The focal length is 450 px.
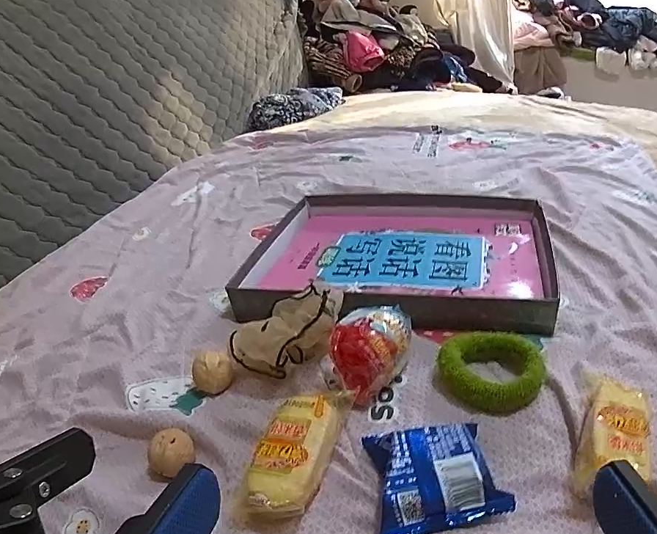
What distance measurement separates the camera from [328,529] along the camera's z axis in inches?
8.26

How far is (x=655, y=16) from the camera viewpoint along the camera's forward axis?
2098 mm

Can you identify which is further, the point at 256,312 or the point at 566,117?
the point at 566,117

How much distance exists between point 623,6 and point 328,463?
348.5 centimetres

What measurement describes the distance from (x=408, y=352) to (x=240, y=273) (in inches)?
8.23

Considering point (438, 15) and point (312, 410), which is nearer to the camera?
point (312, 410)

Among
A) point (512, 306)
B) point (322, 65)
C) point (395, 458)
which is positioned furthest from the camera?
point (322, 65)

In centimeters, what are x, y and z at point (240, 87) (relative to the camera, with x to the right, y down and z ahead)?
(-29.6, -57.4, 134.5)

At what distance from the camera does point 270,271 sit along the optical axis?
49.7cm

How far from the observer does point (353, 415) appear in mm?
292

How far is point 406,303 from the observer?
37.1 centimetres

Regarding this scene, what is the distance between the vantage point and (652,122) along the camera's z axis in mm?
1152

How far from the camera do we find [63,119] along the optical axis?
75.6cm

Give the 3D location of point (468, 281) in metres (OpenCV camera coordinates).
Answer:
(0.136, 0.013, 0.423)

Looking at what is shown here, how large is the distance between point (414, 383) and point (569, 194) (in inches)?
16.47

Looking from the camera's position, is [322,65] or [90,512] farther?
[322,65]

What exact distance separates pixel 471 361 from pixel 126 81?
98.5 cm

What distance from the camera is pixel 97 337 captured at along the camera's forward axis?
0.428 m

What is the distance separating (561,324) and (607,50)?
9.082 ft

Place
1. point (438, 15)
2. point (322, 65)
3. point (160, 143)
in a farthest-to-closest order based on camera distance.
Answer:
point (438, 15) → point (322, 65) → point (160, 143)

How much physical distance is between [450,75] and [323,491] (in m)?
2.059

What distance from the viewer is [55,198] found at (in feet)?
2.429

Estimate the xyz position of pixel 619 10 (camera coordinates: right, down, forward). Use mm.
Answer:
(1801, -1841, 2207)
